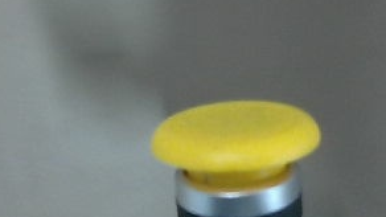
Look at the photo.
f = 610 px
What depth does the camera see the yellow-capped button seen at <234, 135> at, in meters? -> 0.144 m
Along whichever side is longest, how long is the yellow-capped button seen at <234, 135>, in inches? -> 1.6 in
